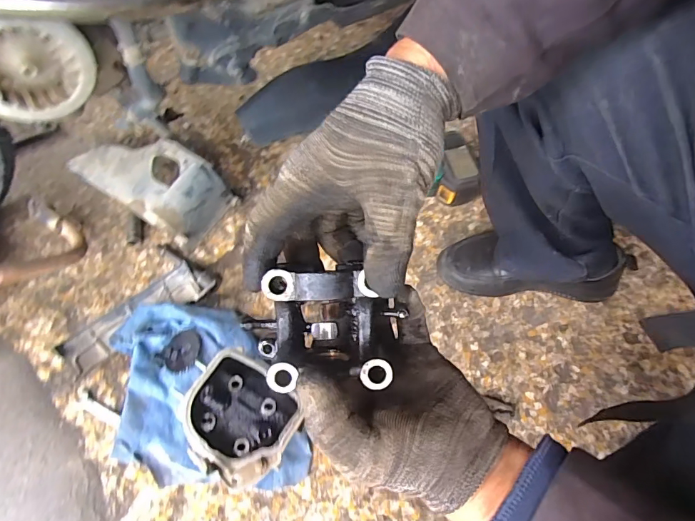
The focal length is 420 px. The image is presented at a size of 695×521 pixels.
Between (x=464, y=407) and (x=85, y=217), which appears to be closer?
(x=464, y=407)

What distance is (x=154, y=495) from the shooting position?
1.715 ft

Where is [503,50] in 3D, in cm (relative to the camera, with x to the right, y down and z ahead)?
(7.9, -10.6, 21.1)

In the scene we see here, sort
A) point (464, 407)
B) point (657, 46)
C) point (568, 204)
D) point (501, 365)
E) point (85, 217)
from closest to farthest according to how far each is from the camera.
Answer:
1. point (464, 407)
2. point (657, 46)
3. point (568, 204)
4. point (501, 365)
5. point (85, 217)

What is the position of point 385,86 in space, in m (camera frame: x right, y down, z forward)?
(0.019, -0.086, 0.206)

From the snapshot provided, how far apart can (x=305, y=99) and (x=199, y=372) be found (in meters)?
0.512

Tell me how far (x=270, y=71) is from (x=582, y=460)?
0.887 m

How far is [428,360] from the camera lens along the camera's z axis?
277 mm

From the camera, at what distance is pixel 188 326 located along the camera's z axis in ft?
1.958

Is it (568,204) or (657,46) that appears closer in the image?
(657,46)

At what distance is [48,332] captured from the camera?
0.618 m

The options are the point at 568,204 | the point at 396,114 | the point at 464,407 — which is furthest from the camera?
the point at 568,204

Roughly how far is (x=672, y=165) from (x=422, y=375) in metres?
0.242

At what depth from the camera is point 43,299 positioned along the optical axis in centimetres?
64.4

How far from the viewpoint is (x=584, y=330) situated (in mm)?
630

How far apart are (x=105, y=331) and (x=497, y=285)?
1.916ft

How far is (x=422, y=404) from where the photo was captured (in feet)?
0.770

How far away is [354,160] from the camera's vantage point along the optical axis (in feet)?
0.674

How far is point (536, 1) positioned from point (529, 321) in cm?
51.5

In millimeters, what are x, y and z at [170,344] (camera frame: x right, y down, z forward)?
(-255, 121, 601)

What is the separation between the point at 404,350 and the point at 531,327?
16.43 inches

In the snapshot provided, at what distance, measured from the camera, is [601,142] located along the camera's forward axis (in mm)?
318

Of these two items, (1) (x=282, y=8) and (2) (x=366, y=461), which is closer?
(2) (x=366, y=461)
